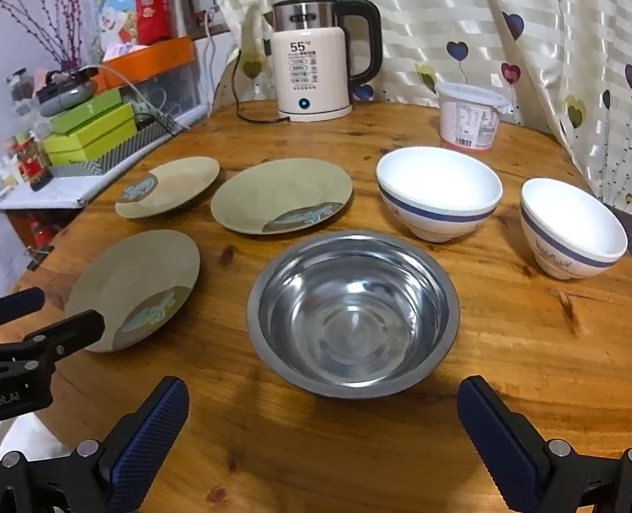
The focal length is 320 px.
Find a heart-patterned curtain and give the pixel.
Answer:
(583, 35)

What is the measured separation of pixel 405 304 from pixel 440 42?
626 millimetres

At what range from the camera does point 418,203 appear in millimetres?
228

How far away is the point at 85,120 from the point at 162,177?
32.4cm

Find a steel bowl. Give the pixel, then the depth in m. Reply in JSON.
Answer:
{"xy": [353, 312], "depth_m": 0.228}

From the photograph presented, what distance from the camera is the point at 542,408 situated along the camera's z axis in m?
0.155

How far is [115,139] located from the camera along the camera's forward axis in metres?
0.566

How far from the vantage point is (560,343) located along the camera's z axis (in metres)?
0.188

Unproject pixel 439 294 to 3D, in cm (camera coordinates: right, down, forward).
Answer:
(7.9, 2.3, 19.4)

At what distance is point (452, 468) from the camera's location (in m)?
0.141

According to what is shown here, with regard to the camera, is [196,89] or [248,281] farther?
[196,89]

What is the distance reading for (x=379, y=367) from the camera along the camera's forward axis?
0.194m

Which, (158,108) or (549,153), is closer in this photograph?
(549,153)

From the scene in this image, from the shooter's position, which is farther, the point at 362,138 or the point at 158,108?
the point at 158,108

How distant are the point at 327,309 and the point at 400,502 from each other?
140 millimetres

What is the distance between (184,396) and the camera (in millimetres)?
94

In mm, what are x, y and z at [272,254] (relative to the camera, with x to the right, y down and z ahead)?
(-39, -2, 289)

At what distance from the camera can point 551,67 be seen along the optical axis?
1.322ft

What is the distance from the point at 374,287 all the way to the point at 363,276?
0.038 feet
